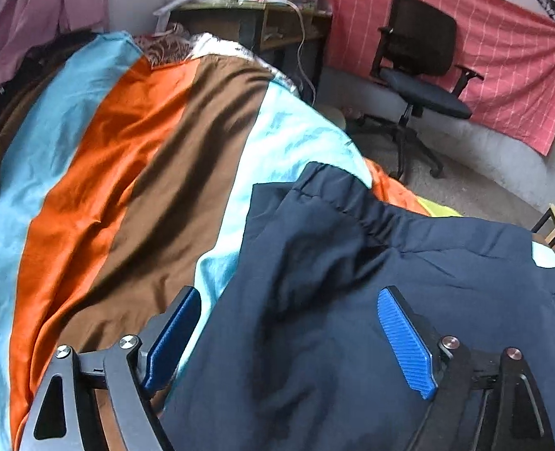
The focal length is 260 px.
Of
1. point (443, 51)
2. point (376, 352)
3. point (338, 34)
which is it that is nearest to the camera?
point (376, 352)

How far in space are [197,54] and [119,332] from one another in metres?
0.635

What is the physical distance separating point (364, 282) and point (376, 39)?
1.621 m

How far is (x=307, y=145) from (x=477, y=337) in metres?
0.325

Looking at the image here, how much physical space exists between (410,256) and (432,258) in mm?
19

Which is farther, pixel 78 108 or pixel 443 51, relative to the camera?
pixel 443 51

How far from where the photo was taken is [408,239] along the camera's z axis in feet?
0.637

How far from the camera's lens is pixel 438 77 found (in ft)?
3.681

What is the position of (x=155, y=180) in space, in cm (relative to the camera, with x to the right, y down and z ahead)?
(-17.4, -6.3, 32.9)

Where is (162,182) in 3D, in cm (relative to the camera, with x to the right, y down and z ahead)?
(-16.1, -6.0, 32.8)

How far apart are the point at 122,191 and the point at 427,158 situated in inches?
67.38

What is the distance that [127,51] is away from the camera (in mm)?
373

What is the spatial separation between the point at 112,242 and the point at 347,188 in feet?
0.923

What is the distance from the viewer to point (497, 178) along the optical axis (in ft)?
4.667

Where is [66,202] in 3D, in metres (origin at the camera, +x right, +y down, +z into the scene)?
(-0.289, -0.029, 0.259)

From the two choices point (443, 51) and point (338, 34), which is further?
point (338, 34)

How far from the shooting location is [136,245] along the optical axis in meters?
0.280

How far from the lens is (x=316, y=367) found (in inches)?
5.82

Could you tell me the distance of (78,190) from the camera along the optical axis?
276 mm

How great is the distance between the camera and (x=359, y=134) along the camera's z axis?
150.2cm

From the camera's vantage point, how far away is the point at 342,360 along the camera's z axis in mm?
147

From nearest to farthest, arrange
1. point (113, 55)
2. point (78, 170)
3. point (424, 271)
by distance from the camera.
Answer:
point (424, 271)
point (78, 170)
point (113, 55)

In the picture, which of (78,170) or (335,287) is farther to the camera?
(78,170)
